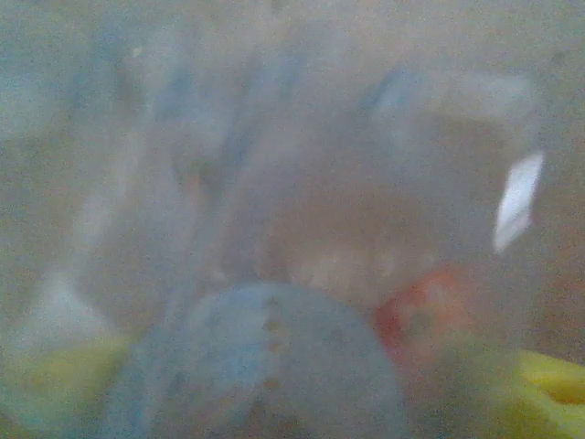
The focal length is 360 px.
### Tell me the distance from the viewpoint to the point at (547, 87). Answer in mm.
361 millimetres

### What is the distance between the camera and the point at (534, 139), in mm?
345 millimetres

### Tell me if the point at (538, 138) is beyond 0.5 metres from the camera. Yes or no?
no

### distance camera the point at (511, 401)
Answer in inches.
2.7 inches

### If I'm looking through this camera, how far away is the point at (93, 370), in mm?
71 millimetres

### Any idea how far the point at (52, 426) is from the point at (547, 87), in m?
0.459 metres

